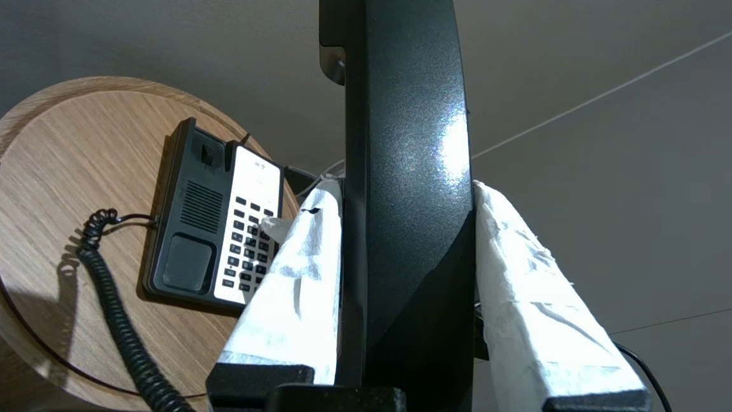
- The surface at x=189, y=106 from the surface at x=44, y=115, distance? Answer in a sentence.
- In the real scene, the surface at x=189, y=106 and the surface at x=44, y=115 are separated by 17.9 centimetres, point to point.
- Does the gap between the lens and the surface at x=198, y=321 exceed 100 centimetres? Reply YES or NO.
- NO
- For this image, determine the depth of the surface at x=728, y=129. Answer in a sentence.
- The range from the camera to the surface at x=728, y=129 is 79.5 centimetres.
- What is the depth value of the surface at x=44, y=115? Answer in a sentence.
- In camera coordinates, the surface at x=44, y=115 has a depth of 40.6 centimetres.
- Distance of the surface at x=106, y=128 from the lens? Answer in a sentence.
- In this image, the depth of the surface at x=106, y=128 is roughly 45.4 centimetres.
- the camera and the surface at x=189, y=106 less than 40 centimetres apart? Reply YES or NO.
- NO
